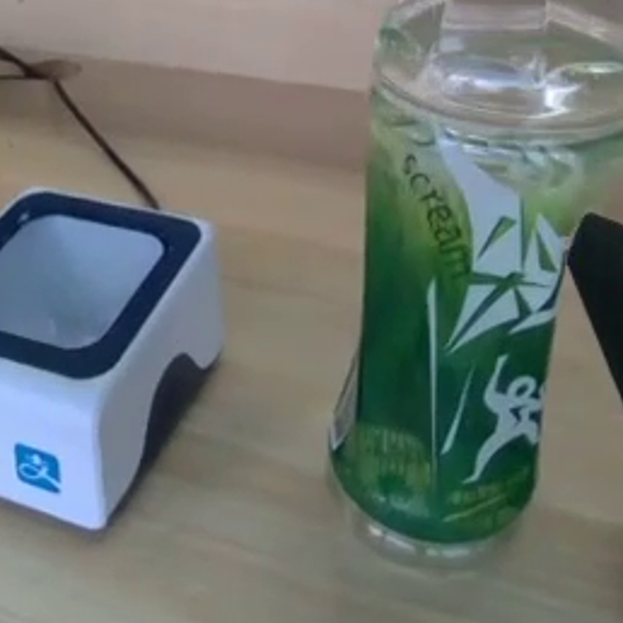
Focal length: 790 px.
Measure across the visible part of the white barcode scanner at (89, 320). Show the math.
Actual span ~ 12.4 cm
Edges: (37, 511), (121, 204)
Span in pixels = sqrt((121 - 37)**2 + (511 - 204)**2) = 318 px
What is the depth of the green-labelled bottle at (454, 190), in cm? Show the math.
Actual span ~ 5.3 cm
Edges: (367, 180), (590, 207)
Span in pixels = sqrt((590 - 367)**2 + (207 - 180)**2) = 225 px
Depth = focal length * actual span / span in pixels = 790 * 5.3 / 225 = 18.6 cm
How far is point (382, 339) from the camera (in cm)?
22.2
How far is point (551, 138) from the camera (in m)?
0.170
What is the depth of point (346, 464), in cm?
25.7
